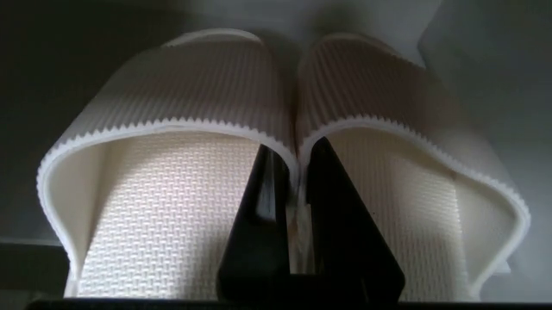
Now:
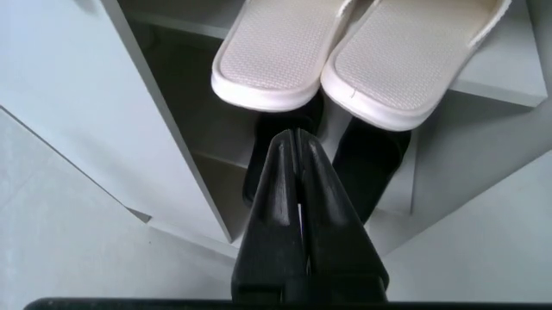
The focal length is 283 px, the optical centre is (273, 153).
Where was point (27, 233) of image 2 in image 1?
out of view
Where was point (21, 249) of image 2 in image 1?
out of view
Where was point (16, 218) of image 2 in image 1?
out of view
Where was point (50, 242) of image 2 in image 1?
out of view
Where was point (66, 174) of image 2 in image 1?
out of view
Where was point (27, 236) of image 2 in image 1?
out of view
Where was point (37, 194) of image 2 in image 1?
out of view
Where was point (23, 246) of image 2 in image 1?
out of view
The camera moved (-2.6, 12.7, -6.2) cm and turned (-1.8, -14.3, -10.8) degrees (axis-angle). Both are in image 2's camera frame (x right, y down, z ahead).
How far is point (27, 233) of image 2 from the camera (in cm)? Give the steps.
Same point in image 1: out of view, so can't triangulate
Depth ≈ 72.5 cm
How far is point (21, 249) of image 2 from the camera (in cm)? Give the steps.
Same point in image 1: out of view, so can't triangulate
Depth ≈ 70.2 cm
